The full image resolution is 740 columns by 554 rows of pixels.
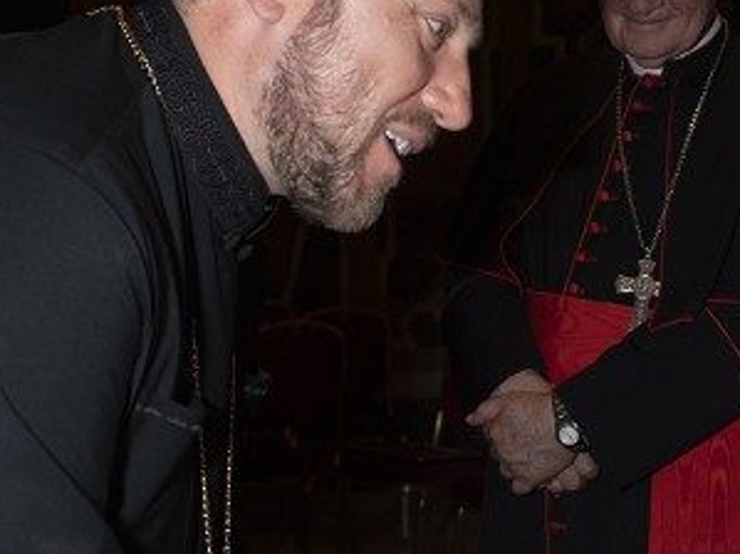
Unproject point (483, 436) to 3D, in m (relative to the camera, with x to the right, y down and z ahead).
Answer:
(0.25, 0.36, 3.84)

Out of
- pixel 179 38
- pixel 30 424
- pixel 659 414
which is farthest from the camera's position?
pixel 659 414

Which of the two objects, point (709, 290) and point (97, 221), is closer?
point (97, 221)

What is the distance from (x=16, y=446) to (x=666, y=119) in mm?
2624

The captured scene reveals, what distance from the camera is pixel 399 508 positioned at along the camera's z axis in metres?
8.80

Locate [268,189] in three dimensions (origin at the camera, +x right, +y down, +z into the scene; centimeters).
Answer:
(-11, -10, 196)

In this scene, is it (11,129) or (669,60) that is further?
(669,60)

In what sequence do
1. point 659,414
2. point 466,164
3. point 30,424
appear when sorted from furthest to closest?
point 466,164, point 659,414, point 30,424

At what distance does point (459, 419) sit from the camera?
405 centimetres

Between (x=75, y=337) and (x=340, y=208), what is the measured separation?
54 centimetres

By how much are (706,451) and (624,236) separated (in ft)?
1.74

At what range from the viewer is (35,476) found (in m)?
1.46

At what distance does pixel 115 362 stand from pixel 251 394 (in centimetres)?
66

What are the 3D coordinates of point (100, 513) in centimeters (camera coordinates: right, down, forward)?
(-24, 21, 156)

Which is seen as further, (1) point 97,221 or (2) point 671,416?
(2) point 671,416

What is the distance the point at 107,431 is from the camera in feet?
5.10

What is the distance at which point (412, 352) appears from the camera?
914 cm

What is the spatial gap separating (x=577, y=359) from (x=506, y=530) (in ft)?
1.29

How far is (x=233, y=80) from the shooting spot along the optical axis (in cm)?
192

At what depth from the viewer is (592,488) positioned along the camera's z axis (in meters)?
3.53

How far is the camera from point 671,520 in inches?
137

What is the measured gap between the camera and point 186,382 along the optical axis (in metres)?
1.90

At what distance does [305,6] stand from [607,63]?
7.37ft
